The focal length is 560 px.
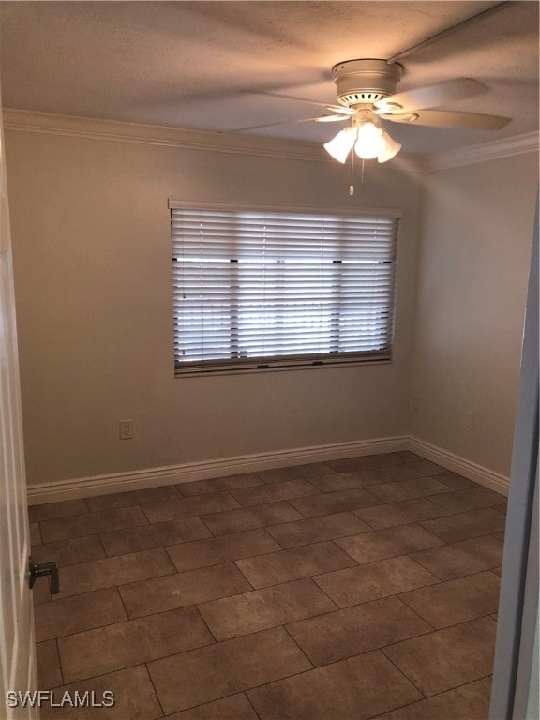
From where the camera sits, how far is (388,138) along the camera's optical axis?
7.80 feet

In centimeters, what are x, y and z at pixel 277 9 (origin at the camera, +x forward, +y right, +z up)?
(185, 3, 115)

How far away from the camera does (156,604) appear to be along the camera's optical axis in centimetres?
268

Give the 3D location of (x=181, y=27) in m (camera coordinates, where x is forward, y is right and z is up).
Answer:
(2.00, -0.31, 1.18)

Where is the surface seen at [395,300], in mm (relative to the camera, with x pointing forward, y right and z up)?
(4688, 1039, 494)

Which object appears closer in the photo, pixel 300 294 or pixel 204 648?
pixel 204 648

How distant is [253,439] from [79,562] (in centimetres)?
168

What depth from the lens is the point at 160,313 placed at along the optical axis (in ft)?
12.7

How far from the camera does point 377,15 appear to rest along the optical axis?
6.14 feet

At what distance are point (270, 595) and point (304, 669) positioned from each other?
513mm

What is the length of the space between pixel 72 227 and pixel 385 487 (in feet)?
9.16

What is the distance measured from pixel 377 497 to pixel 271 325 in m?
1.47

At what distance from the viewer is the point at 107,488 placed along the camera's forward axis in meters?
3.91

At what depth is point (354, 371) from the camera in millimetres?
4629

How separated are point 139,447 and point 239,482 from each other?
78cm

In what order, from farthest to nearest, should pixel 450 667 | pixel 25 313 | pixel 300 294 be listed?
1. pixel 300 294
2. pixel 25 313
3. pixel 450 667

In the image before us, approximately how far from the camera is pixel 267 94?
110 inches

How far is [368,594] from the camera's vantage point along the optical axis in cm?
279

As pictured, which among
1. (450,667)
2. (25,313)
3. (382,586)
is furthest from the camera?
(25,313)

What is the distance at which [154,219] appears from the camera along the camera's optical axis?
3.76 meters

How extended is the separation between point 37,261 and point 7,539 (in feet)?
9.62

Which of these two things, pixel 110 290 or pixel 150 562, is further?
pixel 110 290

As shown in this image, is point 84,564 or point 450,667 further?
point 84,564
